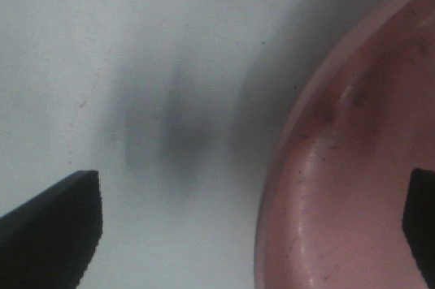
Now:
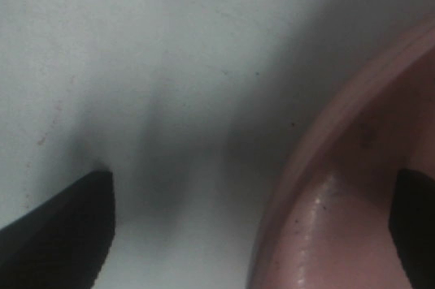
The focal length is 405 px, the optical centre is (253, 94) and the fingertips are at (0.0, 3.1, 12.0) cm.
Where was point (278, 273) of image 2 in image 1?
[285, 219]
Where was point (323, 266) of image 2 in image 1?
[323, 213]
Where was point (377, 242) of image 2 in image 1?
[370, 191]
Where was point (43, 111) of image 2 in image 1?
[84, 77]
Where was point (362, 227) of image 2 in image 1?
[355, 175]
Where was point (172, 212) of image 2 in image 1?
[191, 167]
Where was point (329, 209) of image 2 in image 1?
[328, 160]
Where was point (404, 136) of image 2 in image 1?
[388, 94]
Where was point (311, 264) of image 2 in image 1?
[313, 211]
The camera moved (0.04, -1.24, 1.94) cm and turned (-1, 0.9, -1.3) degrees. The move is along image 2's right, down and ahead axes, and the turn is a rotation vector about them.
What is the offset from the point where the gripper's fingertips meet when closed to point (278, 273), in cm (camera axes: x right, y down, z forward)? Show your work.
Match in image 1: (285, 219)
Lens distortion: small
Corrected for the turn = (285, 219) rotated by (1, -0.9, 1.3) degrees = (276, 212)
Parallax in y = 212 - 273 = -61 px
Pixels from centre = 212 - 94 = 118 px
Depth = (focal length * move down - pixels from centre * move ahead) / parallax = (405 * (-1.24) - 118 * 1.94) / (-61) = (-502.2 - 228.92) / (-61) = -731.12 / (-61) = 12.0 cm
Right of the camera = (x - centre x) * depth / focal length = (278 - 253) * 12.0 / 405 = 0.7 cm
Down from the camera = (y - centre y) * depth / focal length = (273 - 94) * 12.0 / 405 = 5.3 cm
Offset = (right, down, depth) - fingertips = (0.7, 5.3, 12.0) - (0.0, 3.1, 12.0) = (0.7, 2.2, 0.0) cm
Between the fingers? no
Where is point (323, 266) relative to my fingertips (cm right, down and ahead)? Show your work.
Match in image 1: (323, 213)
Lens distortion: small
Corrected for the turn = (323, 213) rotated by (1, -0.9, 1.3) degrees = (314, 207)
Parallax in y = 207 - 266 = -59 px
Pixels from centre = 207 - 94 = 113 px
Depth = (focal length * move down - pixels from centre * move ahead) / parallax = (405 * (-1.24) - 113 * 1.94) / (-59) = (-502.2 - 219.22) / (-59) = -721.42 / (-59) = 12.2 cm
Right of the camera = (x - centre x) * depth / focal length = (323 - 253) * 12.2 / 405 = 2.1 cm
Down from the camera = (y - centre y) * depth / focal length = (266 - 94) * 12.2 / 405 = 5.2 cm
Offset = (right, down, depth) - fingertips = (2.1, 5.2, 12.2) - (0.0, 3.1, 12.0) = (2.1, 2.1, 0.2) cm
Between the fingers? no
